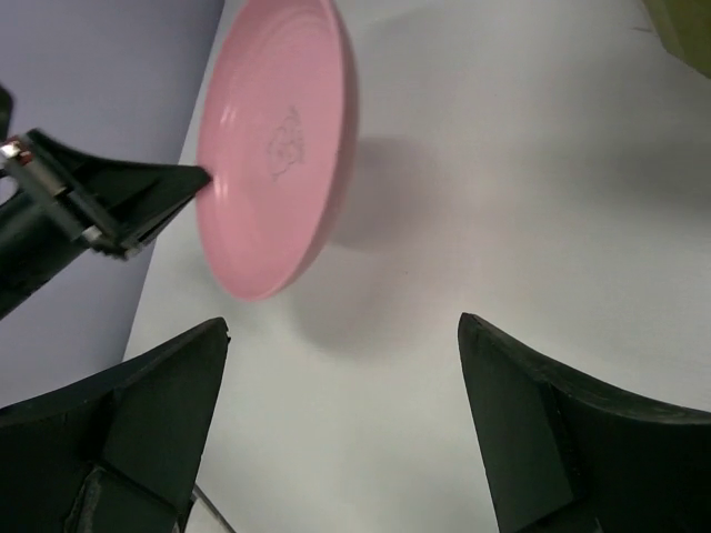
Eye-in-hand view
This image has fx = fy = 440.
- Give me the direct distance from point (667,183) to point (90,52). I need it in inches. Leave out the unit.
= 29.4
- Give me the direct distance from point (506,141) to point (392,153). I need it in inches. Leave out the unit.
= 4.1
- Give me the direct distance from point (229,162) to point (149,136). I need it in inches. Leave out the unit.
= 18.5
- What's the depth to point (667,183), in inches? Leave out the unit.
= 9.1
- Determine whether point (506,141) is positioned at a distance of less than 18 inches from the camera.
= yep
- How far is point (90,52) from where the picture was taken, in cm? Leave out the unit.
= 64.1
